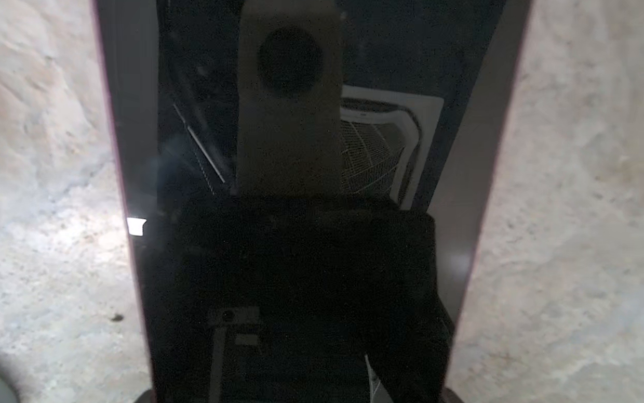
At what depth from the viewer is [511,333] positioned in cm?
9.4

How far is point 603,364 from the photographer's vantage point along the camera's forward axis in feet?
0.326

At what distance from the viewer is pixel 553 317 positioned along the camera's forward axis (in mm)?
93

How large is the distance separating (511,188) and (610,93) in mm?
25

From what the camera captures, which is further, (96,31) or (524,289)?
(524,289)

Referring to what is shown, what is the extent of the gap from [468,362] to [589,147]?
0.183 ft

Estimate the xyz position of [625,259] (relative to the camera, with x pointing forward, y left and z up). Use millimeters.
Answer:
(90, -71, -13)

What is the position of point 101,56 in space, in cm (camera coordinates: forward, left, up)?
(6.5, 4.3, 2.6)

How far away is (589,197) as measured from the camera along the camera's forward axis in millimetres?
84

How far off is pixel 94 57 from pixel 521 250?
10.1 cm

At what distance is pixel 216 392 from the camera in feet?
0.263

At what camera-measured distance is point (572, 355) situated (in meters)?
0.098

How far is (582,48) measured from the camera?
74mm

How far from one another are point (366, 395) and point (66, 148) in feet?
0.282

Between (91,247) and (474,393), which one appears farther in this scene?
(474,393)

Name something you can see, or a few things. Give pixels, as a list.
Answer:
- phone [309, 90]

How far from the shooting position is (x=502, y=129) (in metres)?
0.077
